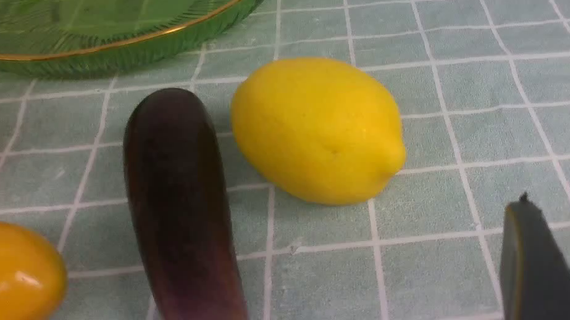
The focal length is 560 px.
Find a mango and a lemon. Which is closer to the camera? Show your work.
Mango: pixel (3, 270), depth ≈ 20.4 cm
Lemon: pixel (315, 129), depth ≈ 23.5 cm
Comparison: 20.4 < 23.5
Answer: mango
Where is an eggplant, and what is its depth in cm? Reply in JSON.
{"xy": [176, 196], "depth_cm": 21.8}
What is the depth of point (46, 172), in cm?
29.9
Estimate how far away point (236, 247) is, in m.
0.260
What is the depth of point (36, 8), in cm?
41.2
